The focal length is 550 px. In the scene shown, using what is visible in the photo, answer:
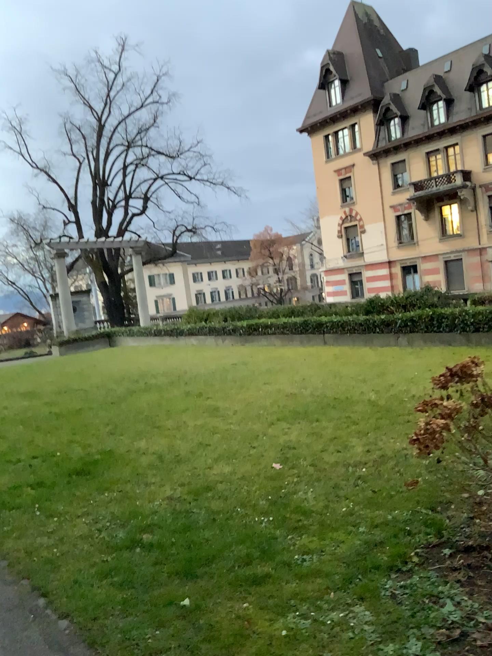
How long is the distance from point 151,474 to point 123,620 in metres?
2.21

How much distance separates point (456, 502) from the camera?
9.55 feet

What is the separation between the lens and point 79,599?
290 cm

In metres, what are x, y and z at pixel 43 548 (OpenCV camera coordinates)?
(-1.33, 1.51, 3.62)

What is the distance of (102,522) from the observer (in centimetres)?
389

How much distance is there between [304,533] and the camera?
3.33m

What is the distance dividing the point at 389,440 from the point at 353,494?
3.80 ft

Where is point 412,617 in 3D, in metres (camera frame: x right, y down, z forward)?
(0.73, 1.30, 2.39)

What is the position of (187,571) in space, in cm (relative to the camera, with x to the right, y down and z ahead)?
(-32, 141, 307)

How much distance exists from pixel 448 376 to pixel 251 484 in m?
1.91

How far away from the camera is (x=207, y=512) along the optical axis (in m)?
3.85

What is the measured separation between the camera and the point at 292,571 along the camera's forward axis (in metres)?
2.89

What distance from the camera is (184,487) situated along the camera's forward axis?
4430mm

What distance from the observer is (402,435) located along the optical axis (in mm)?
4934

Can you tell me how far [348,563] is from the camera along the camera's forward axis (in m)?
2.89
